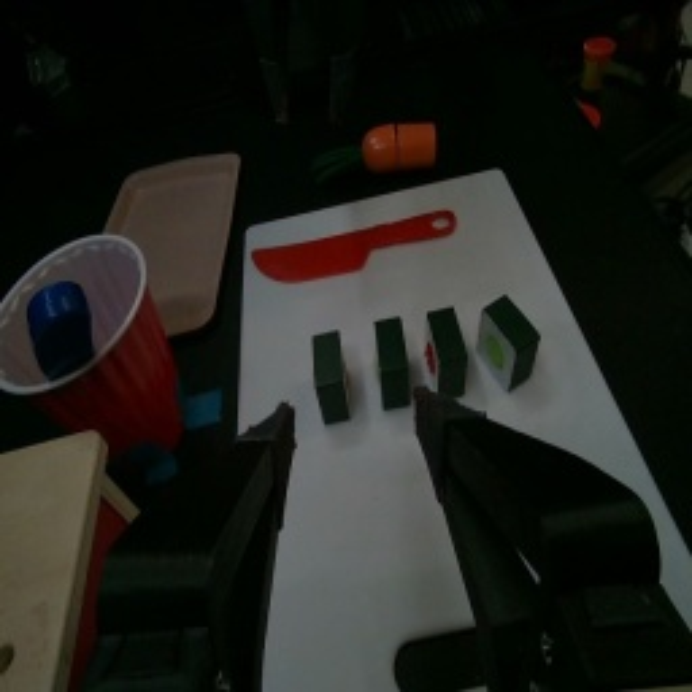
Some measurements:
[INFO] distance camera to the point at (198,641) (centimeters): 7
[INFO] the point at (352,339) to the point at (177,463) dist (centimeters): 15
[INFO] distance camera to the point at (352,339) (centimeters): 35
